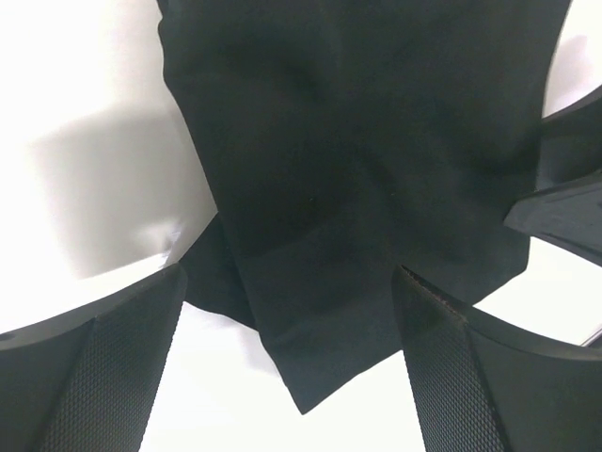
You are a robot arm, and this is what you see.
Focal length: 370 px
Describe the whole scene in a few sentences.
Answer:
A piece of very dark cloth with stitched edges lies on a bright white surface, with a corner pointing toward the bottom of the view. Two dark, ridged gripper fingers reach in from the lower left and lower right. Another dark object comes in from the right edge, overlapping the cloth.
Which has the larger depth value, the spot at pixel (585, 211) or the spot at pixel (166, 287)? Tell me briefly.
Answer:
It would be the spot at pixel (585, 211).
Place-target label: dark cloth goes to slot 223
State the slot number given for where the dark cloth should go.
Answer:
The dark cloth should go to slot 223.
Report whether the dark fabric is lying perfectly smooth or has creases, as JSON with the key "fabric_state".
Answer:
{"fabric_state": "creased"}
